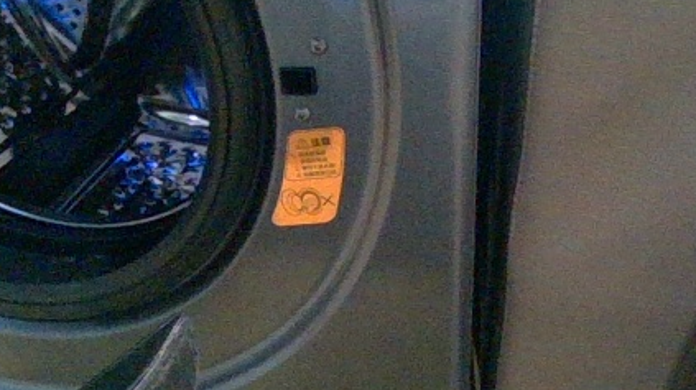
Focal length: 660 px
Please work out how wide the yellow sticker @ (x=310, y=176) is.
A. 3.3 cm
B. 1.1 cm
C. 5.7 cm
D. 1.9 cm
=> A.
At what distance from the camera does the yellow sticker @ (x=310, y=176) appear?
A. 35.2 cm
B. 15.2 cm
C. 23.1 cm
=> A.
